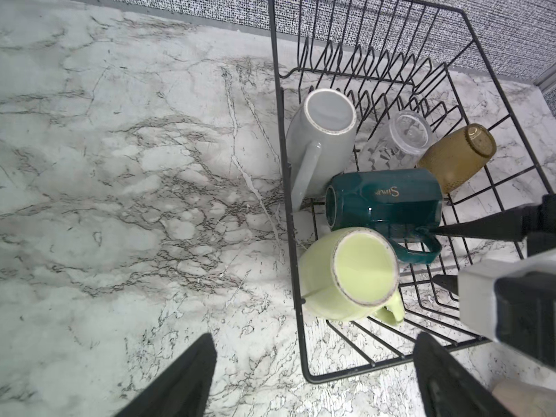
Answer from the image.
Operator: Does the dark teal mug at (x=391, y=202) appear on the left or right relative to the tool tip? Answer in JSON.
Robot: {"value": "right"}
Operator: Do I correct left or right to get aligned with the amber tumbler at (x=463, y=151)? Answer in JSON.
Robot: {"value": "right"}
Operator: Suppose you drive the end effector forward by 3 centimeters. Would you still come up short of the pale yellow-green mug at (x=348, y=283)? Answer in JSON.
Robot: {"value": true}
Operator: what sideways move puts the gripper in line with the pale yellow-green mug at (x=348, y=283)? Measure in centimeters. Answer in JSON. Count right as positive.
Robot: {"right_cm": 2.6}
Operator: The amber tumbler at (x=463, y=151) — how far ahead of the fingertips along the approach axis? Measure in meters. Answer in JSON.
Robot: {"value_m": 0.240}
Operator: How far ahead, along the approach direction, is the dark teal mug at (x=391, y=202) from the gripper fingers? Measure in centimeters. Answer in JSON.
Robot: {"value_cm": 12.6}
